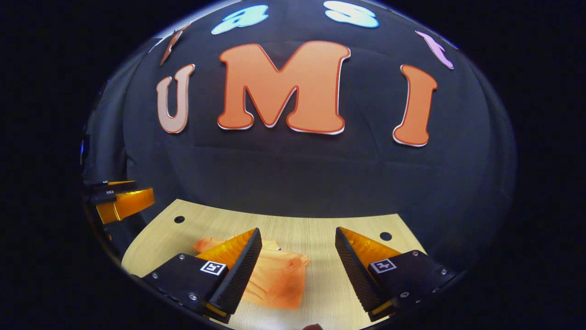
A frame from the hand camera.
Between point [394, 173] and point [234, 257], the one that comes first in depth is point [234, 257].
The range from the camera to point [302, 147] is 400mm.
Point [199, 182] is at a depth of 501mm.
